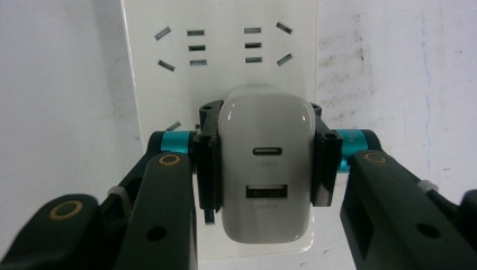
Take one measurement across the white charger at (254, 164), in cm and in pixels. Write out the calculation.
Actual span ≈ 3.1 cm
Endpoints: (222, 164), (311, 164)
Span in the image = 311 − 222 = 89 px
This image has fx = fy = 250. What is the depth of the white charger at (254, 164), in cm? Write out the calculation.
Distance from the camera = focal length × actual span ÷ span in the image = 250 × 3.1 ÷ 89 = 8.7 cm
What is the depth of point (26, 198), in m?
0.151
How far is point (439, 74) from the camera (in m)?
0.150
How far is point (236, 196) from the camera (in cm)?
9.0
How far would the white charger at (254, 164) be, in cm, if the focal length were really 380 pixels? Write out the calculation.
Distance from the camera = focal length × actual span ÷ span in the image = 380 × 3.1 ÷ 89 = 13.2 cm
